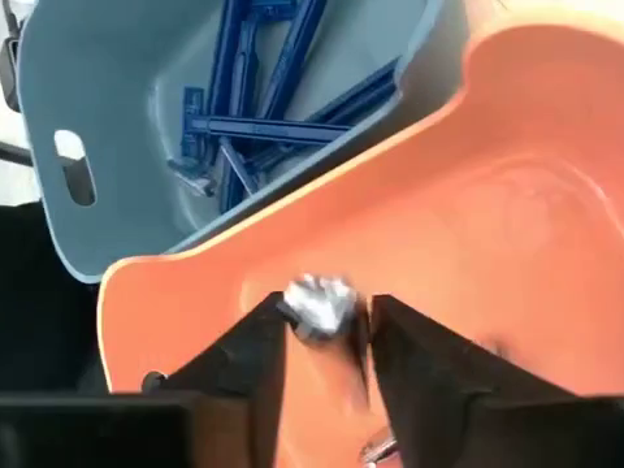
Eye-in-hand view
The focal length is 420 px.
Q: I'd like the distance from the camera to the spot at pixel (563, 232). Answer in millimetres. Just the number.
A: 154
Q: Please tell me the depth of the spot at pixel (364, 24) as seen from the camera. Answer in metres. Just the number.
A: 0.191
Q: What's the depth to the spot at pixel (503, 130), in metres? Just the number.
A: 0.152
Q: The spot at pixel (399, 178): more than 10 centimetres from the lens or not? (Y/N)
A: Y
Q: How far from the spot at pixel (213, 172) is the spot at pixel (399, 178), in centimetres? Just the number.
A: 11.8
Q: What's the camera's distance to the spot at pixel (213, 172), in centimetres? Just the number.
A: 23.7
